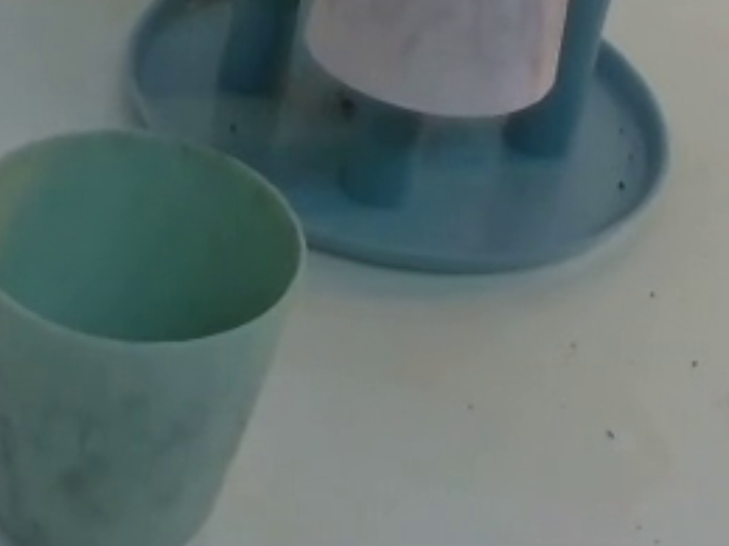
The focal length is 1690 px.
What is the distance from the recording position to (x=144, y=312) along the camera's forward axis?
0.417 meters

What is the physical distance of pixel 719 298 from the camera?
1.684 ft

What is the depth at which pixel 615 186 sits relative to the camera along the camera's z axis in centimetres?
54.7

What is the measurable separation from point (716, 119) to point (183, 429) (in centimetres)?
29.0

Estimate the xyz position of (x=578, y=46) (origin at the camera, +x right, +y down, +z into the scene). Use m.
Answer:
(0.068, -0.072, 0.535)

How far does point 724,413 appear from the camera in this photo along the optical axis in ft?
1.561

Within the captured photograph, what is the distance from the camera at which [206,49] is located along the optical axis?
569 millimetres

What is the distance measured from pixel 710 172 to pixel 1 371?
28.6cm

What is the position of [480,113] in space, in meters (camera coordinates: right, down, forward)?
(0.032, -0.044, 0.469)

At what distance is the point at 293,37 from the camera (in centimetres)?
54.3

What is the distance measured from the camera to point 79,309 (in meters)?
0.412

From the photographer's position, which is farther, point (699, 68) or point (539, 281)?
point (699, 68)

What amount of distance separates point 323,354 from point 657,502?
0.319ft

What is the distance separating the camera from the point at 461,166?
540mm

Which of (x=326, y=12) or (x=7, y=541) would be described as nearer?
(x=7, y=541)

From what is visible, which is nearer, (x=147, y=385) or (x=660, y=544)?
(x=147, y=385)

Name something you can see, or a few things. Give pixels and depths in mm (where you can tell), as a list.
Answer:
- cup stand [607,172]: 551 mm
- pale mint-green cup [121,343]

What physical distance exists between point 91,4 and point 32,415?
271mm
